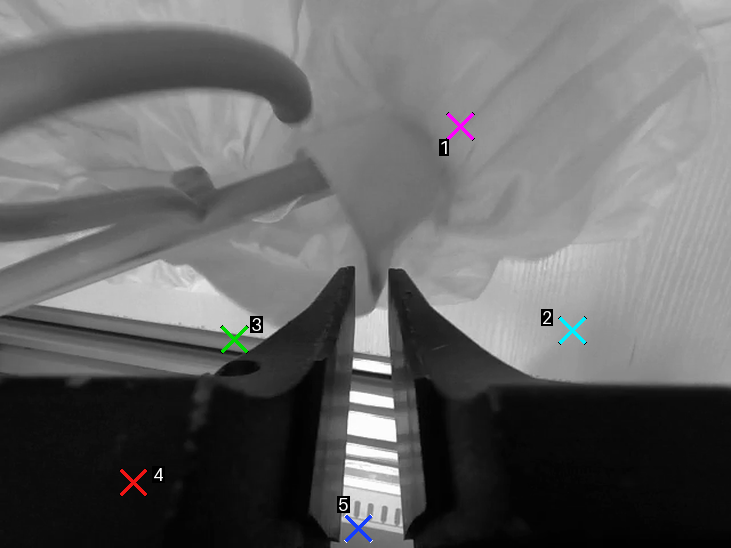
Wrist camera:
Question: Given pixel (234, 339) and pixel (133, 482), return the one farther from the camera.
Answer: pixel (234, 339)

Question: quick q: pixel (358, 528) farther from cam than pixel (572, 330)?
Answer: yes

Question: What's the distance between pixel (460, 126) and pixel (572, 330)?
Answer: 15.9 centimeters

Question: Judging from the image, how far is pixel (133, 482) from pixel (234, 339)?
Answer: 31.7 centimeters

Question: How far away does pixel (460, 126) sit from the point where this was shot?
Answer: 25.1 centimeters

